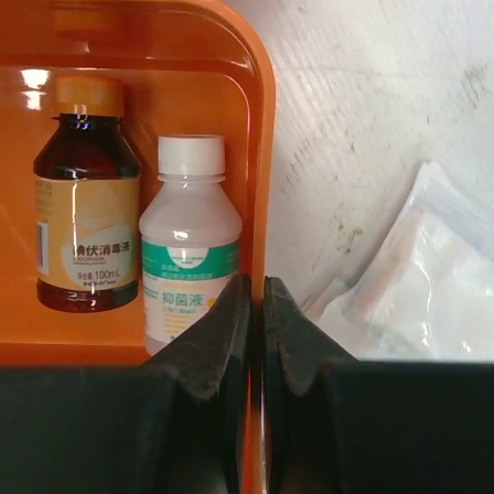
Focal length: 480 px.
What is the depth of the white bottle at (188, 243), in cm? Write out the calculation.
True span ≈ 4.0 cm
Opposite edges: (142, 246), (238, 241)
Apparent span = √((238 - 142)² + (246 - 241)²) = 96 px
Distance from the camera = focal length · true span / apparent span = 480 · 4.0 / 96 = 20.0 cm
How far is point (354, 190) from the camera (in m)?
0.241
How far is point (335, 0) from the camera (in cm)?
22.1
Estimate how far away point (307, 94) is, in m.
0.230
